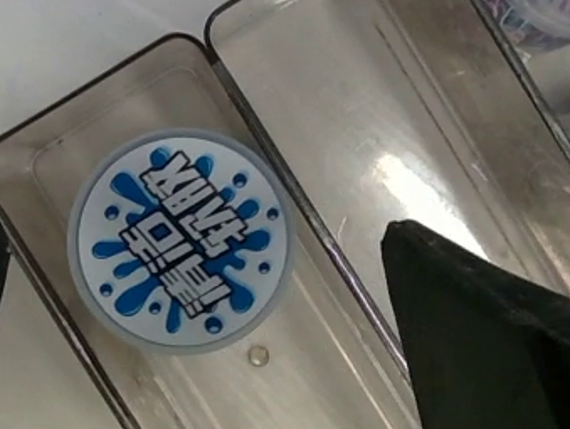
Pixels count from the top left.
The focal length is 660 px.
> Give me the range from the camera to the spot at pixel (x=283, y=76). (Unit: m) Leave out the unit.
0.253
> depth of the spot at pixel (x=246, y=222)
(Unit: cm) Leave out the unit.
18.3
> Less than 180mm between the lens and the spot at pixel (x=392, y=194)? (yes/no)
no
